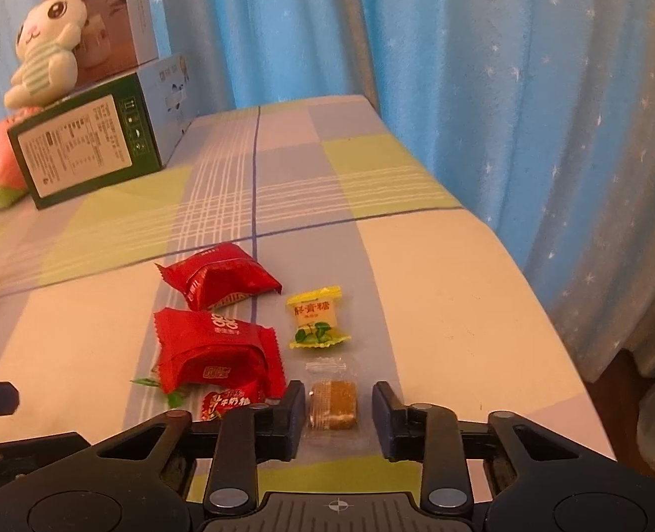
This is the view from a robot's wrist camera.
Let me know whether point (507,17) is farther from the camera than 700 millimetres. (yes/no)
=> no
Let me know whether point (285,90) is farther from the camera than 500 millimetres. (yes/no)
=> yes
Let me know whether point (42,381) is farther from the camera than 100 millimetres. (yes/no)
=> yes
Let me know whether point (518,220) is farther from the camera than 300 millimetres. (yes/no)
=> yes
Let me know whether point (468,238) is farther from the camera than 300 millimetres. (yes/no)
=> no
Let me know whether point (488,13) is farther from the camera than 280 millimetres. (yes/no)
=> yes
